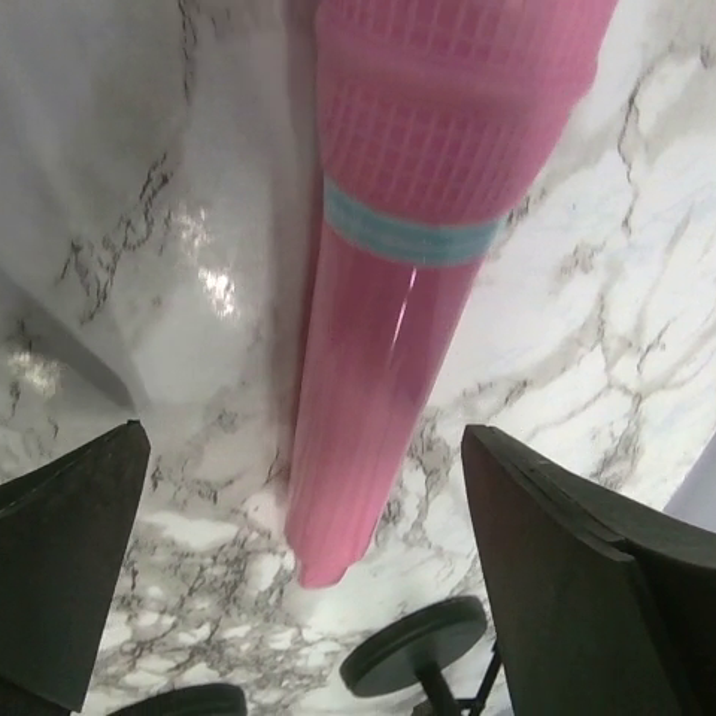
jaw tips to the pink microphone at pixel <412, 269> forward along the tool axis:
1.7 cm
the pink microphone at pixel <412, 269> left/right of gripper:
right
